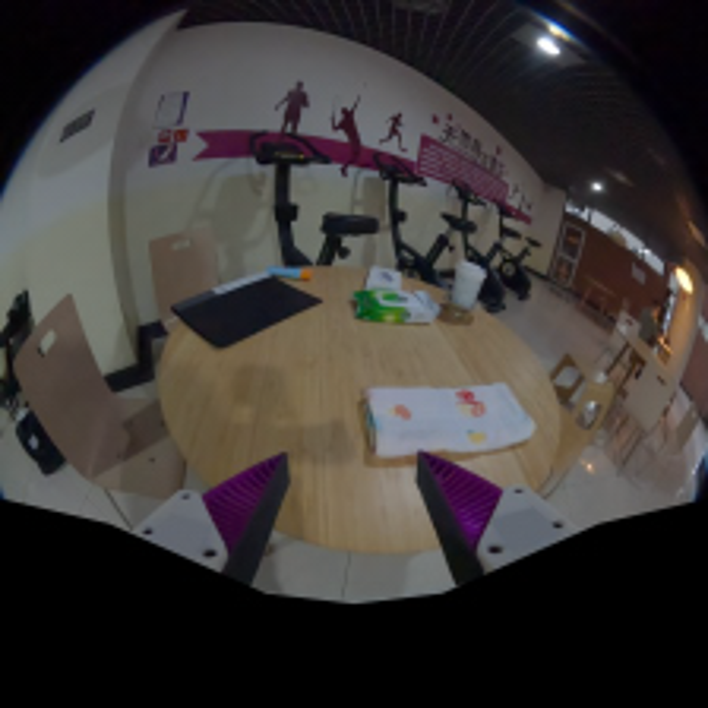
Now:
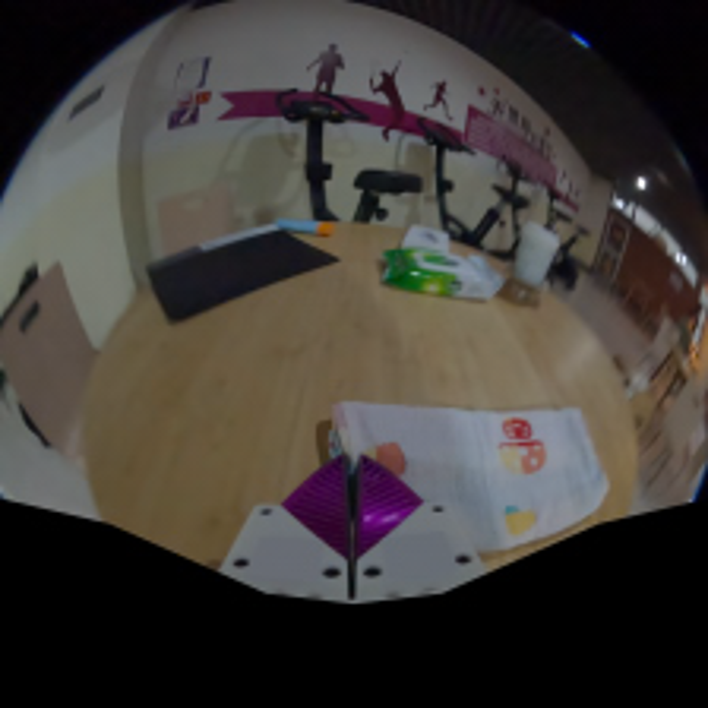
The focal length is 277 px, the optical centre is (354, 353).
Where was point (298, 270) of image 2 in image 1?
[296, 310]
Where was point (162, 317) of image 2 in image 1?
[206, 346]
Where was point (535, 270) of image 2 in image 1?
[467, 297]
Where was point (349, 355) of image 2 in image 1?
[343, 364]
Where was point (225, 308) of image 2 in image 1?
[254, 339]
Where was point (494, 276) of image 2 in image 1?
[433, 306]
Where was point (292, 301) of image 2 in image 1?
[299, 333]
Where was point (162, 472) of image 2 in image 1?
[246, 436]
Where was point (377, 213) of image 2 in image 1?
[340, 251]
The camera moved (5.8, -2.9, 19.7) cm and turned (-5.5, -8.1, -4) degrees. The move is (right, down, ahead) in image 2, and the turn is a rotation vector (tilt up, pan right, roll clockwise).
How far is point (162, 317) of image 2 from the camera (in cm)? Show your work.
Same point in image 1: (206, 346)
Lens distortion: too large to triangulate
Estimated depth ≈ 32.3 cm
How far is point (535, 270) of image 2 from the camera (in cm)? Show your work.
Same point in image 1: (467, 297)
Lens distortion: too large to triangulate
Estimated depth ≈ 45.9 cm
